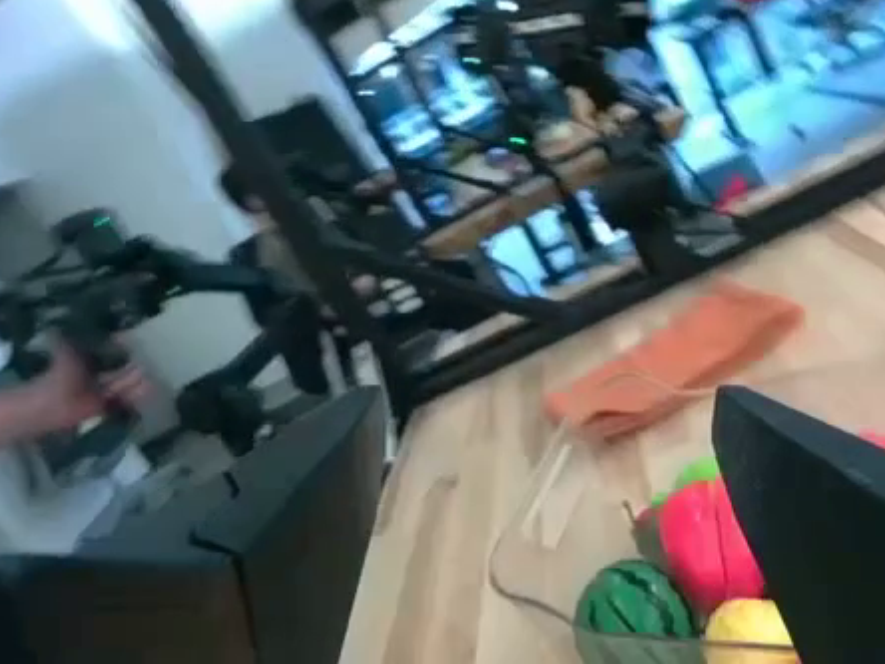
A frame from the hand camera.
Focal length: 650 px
From the fingertips, the distance to the yellow lemon at pixel <744, 621> comes to 23 centimetres.
